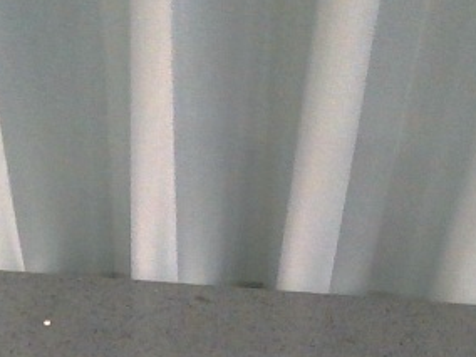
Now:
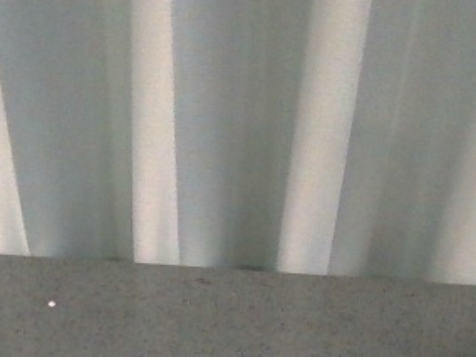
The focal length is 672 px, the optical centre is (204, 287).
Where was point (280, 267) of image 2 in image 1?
[281, 285]
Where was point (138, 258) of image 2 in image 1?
[135, 275]
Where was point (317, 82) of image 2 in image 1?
[320, 98]
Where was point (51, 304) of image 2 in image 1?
[46, 323]
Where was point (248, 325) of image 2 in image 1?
[248, 346]
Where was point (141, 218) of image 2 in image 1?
[139, 234]
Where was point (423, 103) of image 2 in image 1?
[428, 119]
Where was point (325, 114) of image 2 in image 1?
[329, 130]
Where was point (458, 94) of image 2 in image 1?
[464, 110]
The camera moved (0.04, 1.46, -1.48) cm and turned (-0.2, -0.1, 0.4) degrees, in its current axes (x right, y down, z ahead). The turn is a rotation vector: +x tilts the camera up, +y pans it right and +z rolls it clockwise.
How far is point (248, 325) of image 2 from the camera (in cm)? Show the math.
Match in image 1: (248, 346)
Lens distortion: small
Corrected for the turn = (248, 346) rotated by (0.2, 0.1, -0.4) degrees = (250, 343)
Disparity in y = 343 - 325 = 18 px
Pixels from centre = 343 - 287 = 56 px
Depth = (focal length × move down - pixels from centre × move ahead) / disparity = (672 × 1.46 - 56 × (-1.48)) / 18 = (981.12 - (-82.88)) / 18 = 1064 / 18 = 59.1 cm
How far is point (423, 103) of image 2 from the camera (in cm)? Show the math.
Match in image 1: (428, 119)
Lens distortion: small
Corrected for the turn = (428, 119) rotated by (0.2, 0.1, -0.4) degrees = (428, 115)
Disparity in y = 115 - 103 = 12 px
Pixels from centre = 115 - 287 = -172 px
Depth = (focal length × move down - pixels from centre × move ahead) / disparity = (672 × 1.46 - (-172) × (-1.48)) / 12 = (981.12 - 254.56) / 12 = 726.56 / 12 = 60.5 cm
